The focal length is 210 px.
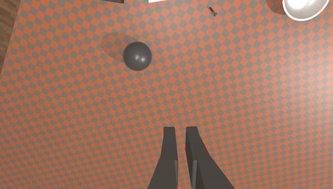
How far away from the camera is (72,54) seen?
42.6 centimetres

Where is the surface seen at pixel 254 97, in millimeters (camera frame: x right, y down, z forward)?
(199, 7, 465)

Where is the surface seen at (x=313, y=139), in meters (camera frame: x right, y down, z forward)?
(0.360, 0.109, 0.508)

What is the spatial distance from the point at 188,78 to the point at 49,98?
0.31 m

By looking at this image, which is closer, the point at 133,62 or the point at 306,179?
the point at 133,62

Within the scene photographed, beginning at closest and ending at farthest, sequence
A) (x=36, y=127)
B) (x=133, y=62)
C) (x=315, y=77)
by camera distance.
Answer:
(x=133, y=62), (x=315, y=77), (x=36, y=127)

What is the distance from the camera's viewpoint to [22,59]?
43.1 centimetres

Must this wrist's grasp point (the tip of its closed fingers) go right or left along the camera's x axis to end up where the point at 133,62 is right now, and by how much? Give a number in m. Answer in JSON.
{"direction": "left", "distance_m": 0.068}

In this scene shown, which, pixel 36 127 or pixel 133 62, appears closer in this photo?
pixel 133 62

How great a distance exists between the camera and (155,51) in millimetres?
424

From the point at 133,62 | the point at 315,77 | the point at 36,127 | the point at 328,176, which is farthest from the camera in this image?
the point at 328,176

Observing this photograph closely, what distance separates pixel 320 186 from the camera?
568 mm

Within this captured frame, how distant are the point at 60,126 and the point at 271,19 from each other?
0.51 meters

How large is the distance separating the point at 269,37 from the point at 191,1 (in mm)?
172

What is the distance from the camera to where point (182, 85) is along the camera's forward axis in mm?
453

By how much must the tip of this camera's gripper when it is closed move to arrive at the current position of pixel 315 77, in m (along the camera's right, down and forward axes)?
(0.312, -0.064, 0.319)

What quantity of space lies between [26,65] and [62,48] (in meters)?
0.09

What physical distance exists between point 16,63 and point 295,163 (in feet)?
2.30

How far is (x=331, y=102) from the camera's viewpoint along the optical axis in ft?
1.54

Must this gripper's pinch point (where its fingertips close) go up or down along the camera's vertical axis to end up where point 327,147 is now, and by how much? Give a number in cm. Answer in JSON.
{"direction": "down", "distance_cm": 10.4}

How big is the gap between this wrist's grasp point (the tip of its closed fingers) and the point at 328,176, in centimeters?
63.2

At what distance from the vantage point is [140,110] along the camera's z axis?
47.7 centimetres

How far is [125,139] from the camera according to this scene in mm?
508

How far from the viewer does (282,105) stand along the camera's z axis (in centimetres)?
47.2

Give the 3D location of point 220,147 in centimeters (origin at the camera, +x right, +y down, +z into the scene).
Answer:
(13.6, 13.2, 51.7)

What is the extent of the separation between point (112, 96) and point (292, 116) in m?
0.42

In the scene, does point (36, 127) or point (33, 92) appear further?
point (36, 127)
